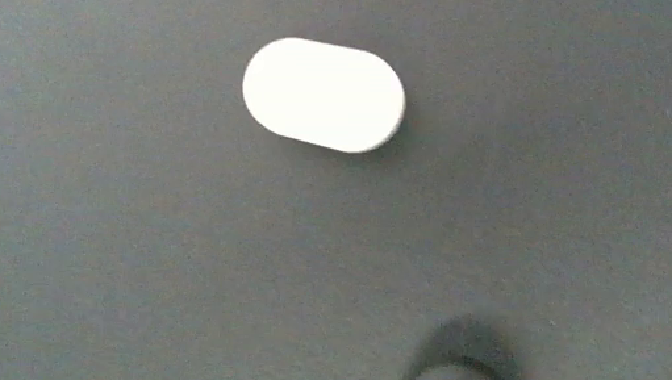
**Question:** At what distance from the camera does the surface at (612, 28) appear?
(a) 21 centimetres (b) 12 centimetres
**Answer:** a

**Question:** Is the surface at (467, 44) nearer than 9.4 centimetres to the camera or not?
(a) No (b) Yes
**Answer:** a

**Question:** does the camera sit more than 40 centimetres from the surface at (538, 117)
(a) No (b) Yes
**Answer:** a

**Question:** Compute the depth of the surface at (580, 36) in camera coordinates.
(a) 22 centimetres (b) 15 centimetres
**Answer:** a

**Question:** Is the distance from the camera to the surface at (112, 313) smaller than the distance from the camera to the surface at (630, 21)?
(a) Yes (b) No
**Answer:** b

